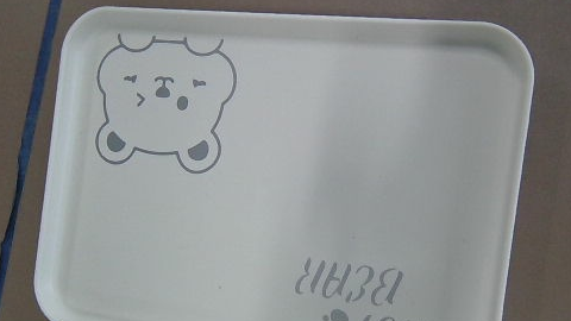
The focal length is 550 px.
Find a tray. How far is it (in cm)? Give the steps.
Location: (280, 195)
Opposite edges: (50, 158), (513, 219)
Size in pixels = √((513 − 50)² + (219 − 158)²) = 467 px
Physical size ≈ 30.8 cm
Depth = focal length × physical size ÷ size in pixels = 550 × 30.8 ÷ 467 = 36.3 cm
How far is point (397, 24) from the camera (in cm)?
33.4
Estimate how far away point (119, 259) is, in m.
0.378
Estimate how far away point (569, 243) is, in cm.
31.4
